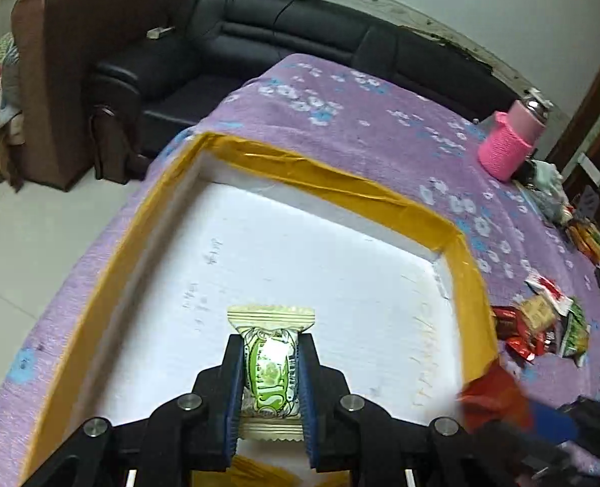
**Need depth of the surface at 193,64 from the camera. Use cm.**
111.8 cm

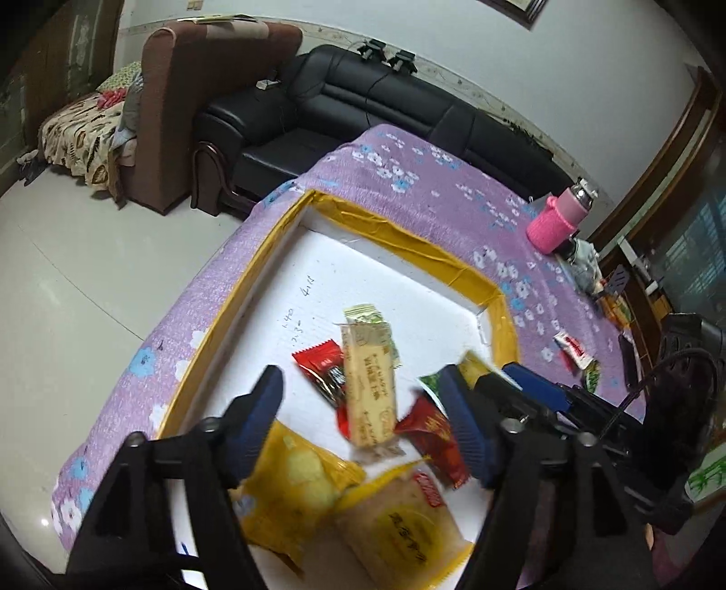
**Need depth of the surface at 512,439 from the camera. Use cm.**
6.2 cm

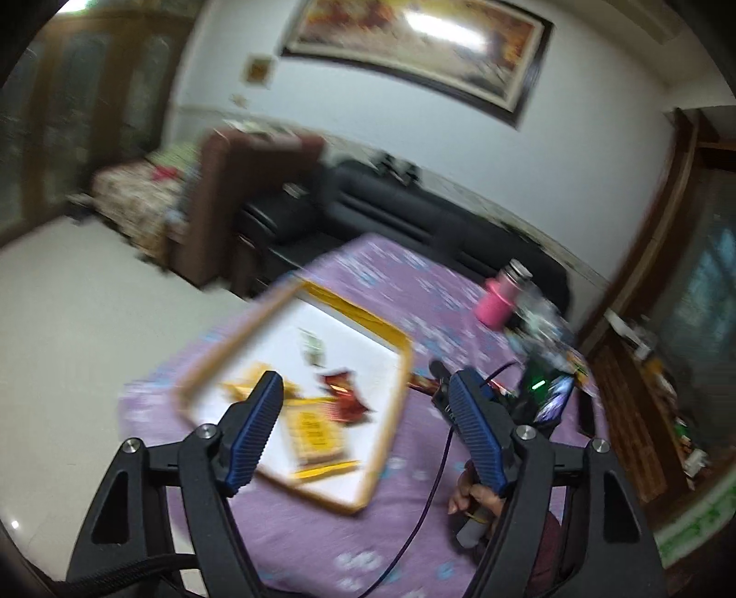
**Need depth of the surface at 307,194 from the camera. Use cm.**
167.2 cm

